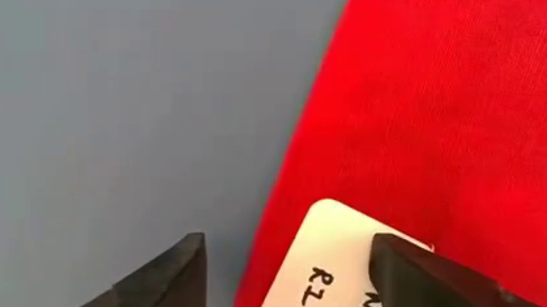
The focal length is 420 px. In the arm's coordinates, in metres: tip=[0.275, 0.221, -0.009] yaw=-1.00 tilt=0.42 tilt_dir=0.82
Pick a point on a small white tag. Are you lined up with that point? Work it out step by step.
Small white tag: at (327, 306)
Spot straight below the gripper: (297, 259)
Offset right in the picture ≈ 0.008 m
Offset up in the picture ≈ -0.012 m
Picture right, in the arm's axes = (cos(yaw), sin(yaw)) = (cos(-1.00), sin(-1.00)) = (0.540, -0.841)
Picture up, in the arm's axes = (-sin(yaw), cos(yaw)) = (0.841, 0.540)
Move = offset right × picture right + offset up × picture up = 0.008 × (0.540, -0.841) + (-0.012) × (0.841, 0.540) = (-0.006, -0.013) m
Target = tip + move = (0.275, 0.221) + (-0.006, -0.013) = (0.269, 0.208) m
Length of the move = √((-0.006)² + (-0.013)²) = 0.014 m
Lined up (within 0.02 m)? 0.014 < 0.02, so yes
